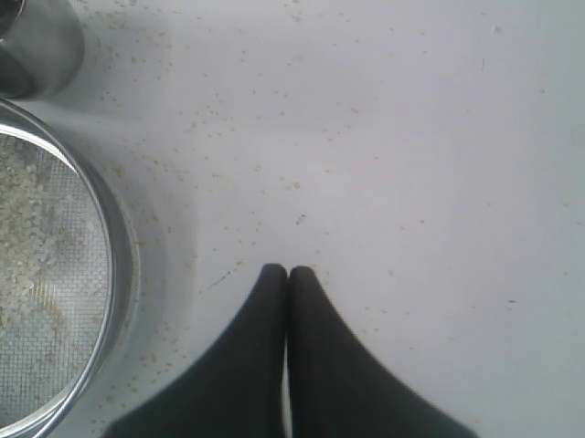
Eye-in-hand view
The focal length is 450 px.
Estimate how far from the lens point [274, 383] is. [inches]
2.7 in.

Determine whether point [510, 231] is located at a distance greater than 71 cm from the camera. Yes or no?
no

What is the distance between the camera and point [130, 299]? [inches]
11.3 in or so.

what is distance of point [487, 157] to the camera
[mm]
Approximately 304 mm.

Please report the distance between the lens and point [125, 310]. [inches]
Approximately 11.1 in.

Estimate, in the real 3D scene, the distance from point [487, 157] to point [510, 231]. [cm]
About 5.1 cm.

